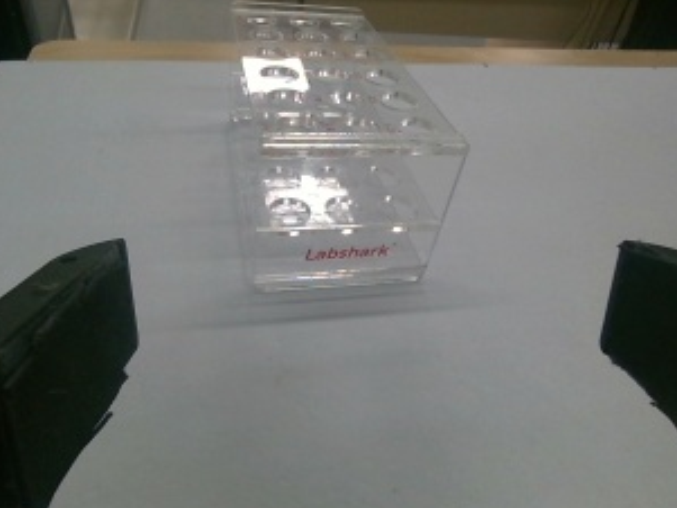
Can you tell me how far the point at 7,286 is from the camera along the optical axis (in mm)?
194

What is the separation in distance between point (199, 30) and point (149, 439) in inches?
99.13

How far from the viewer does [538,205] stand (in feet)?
0.959

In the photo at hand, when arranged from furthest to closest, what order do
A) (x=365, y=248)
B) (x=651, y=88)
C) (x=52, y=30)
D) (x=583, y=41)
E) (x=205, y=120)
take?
1. (x=583, y=41)
2. (x=52, y=30)
3. (x=651, y=88)
4. (x=205, y=120)
5. (x=365, y=248)

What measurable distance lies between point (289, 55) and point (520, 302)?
0.522ft

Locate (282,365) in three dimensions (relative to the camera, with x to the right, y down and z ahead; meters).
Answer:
(-0.022, 0.042, 0.186)

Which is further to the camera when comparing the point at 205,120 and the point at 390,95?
the point at 205,120

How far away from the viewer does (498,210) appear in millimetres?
283

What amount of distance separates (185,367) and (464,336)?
0.114 m

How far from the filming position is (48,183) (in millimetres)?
247

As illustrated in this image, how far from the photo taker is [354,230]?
0.202 m

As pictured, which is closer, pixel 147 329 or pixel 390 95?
pixel 147 329

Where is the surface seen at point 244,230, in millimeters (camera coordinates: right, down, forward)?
(-46, -12, 237)

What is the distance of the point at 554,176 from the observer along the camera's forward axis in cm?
32.0

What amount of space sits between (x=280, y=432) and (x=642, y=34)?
1603 millimetres

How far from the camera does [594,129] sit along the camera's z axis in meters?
0.383

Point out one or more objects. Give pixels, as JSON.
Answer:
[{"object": "clear plastic rack", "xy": [336, 149]}]

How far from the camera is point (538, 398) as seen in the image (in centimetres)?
19.1
